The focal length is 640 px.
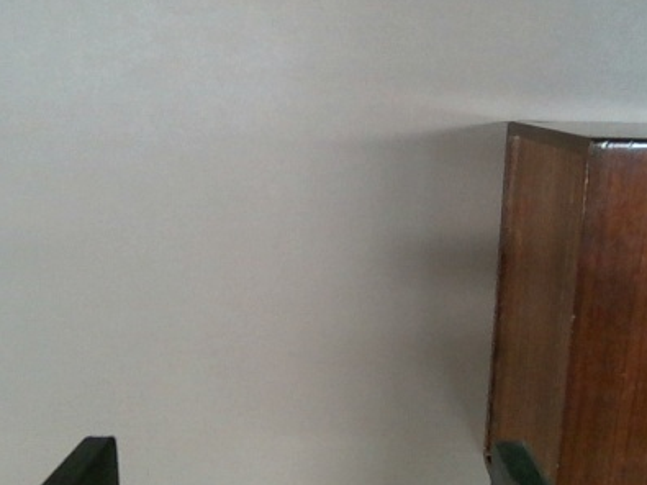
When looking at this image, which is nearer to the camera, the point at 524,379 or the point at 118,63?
the point at 524,379

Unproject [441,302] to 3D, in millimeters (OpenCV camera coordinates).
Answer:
(117, 59, 626)

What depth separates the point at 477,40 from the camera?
0.571m

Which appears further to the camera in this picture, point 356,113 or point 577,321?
point 356,113

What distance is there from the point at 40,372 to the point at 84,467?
59.0 centimetres

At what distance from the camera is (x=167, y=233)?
626mm

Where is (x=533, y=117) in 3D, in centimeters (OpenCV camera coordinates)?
(19.6, -11.7, 58.3)

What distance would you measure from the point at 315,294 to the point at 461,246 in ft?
0.493

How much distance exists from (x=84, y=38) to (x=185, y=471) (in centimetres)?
44.8

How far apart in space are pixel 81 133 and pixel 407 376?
1.305 ft

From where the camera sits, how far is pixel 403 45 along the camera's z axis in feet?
1.888

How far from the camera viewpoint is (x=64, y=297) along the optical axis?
0.646m

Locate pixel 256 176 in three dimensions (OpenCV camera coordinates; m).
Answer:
(-0.064, -0.064, 0.609)

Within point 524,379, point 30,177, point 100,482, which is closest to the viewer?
point 100,482

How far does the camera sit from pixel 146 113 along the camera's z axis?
0.602m

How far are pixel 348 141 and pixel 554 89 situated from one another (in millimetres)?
197

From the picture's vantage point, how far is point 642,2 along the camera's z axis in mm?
555

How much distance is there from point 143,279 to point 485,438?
38.5cm

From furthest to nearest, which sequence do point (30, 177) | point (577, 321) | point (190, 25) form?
point (30, 177), point (190, 25), point (577, 321)

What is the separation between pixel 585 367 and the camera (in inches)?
16.12

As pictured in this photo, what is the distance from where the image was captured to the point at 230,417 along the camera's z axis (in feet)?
2.183

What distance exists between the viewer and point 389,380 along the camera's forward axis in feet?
2.124

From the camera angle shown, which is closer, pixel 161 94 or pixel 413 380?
pixel 161 94
